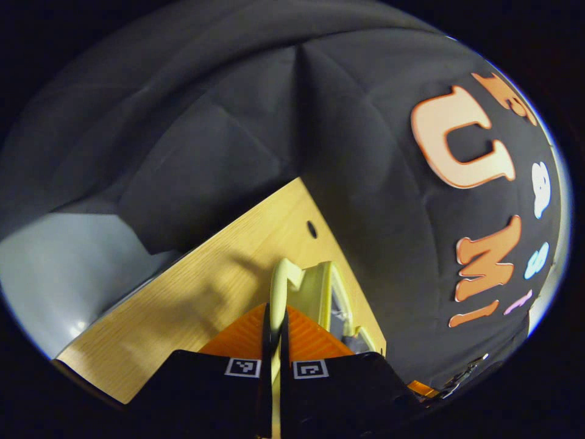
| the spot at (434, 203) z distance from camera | 481mm |
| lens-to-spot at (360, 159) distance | 526mm |
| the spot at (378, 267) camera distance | 674mm |
